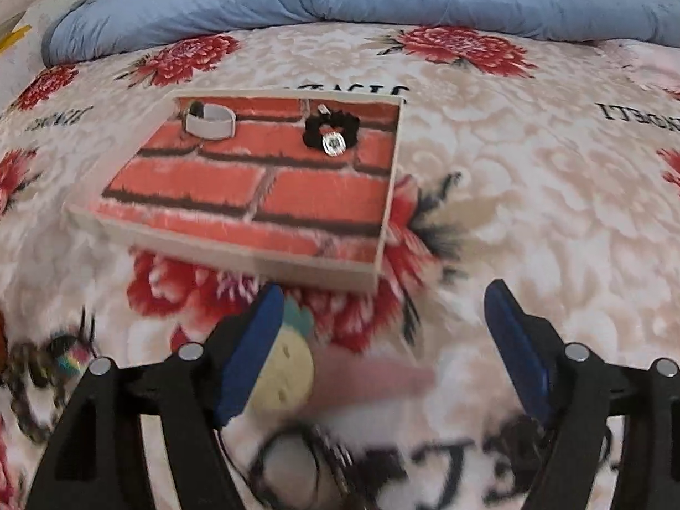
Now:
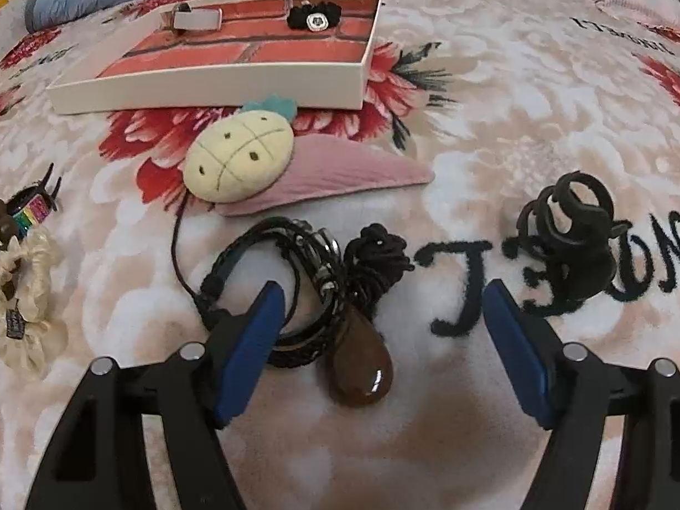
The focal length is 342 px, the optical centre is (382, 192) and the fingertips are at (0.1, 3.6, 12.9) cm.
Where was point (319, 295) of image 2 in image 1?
[335, 480]
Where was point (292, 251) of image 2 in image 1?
[314, 444]
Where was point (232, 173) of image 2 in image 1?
[262, 405]
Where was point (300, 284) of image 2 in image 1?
[320, 471]
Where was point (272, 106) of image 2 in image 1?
[290, 318]
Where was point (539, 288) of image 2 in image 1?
[504, 478]
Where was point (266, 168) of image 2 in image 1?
[292, 405]
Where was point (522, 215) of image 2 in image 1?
[506, 419]
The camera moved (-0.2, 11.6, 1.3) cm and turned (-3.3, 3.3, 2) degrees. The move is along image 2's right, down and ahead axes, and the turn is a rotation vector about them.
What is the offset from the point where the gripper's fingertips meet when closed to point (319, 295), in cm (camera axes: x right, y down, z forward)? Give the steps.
Match in image 1: (335, 480)
Lens distortion: too large to triangulate
Depth ≈ 13.3 cm
Right of the camera ≈ -2.6 cm
Down from the camera ≈ 4.2 cm
Offset = (right, down, depth) - fingertips = (-2.6, 4.2, 13.3) - (0.1, 3.6, 12.9) = (-2.7, 0.6, 0.4) cm
If I closed now, would that point be between the fingertips? maybe
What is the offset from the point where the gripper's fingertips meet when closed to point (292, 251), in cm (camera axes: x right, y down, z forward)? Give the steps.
Match in image 1: (314, 444)
Lens distortion: too large to triangulate
Depth ≈ 15.1 cm
Right of the camera ≈ -4.1 cm
Down from the camera ≈ 2.7 cm
Offset = (right, down, depth) - fingertips = (-4.1, 2.7, 15.1) - (0.1, 3.6, 12.9) = (-4.2, -0.9, 2.2) cm
If I closed now, would that point be between the fingertips? no
